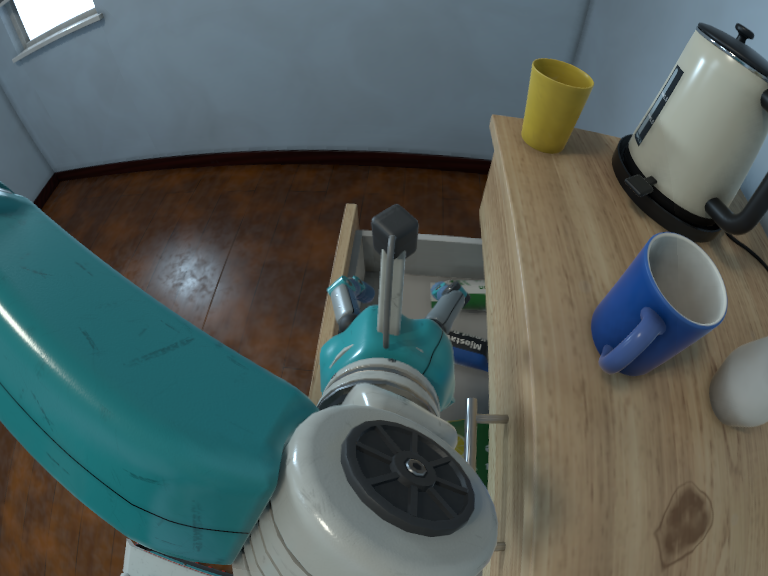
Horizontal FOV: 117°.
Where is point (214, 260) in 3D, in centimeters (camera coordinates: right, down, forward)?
(-64.4, -10.4, 132.2)

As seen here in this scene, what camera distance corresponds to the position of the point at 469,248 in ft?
2.011

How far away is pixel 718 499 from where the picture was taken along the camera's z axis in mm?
191

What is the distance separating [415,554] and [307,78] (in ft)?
4.825

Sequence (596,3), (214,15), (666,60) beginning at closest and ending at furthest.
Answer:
(666,60), (596,3), (214,15)

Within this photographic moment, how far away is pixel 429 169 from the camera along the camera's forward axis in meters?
1.567

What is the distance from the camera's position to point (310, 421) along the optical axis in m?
0.097

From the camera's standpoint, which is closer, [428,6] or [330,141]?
[428,6]

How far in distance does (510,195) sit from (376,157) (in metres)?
1.269

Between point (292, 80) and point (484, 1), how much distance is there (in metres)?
0.752

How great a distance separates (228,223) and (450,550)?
1.530m

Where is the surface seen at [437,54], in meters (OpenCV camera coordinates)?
(0.185, -0.809, 1.116)

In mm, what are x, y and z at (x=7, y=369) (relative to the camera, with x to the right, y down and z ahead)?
(-107, 23, 66)

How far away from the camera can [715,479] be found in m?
0.201

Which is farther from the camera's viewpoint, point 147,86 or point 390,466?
point 147,86

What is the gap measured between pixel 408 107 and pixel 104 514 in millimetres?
1470

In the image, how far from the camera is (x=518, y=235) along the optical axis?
0.336 m

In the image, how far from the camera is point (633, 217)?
1.157ft

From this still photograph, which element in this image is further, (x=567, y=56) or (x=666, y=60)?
(x=567, y=56)

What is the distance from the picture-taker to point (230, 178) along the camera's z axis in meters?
1.570

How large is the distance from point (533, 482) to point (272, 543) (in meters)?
0.210

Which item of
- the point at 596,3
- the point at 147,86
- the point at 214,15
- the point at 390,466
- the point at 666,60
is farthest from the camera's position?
the point at 147,86

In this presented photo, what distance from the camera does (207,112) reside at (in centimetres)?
136.7
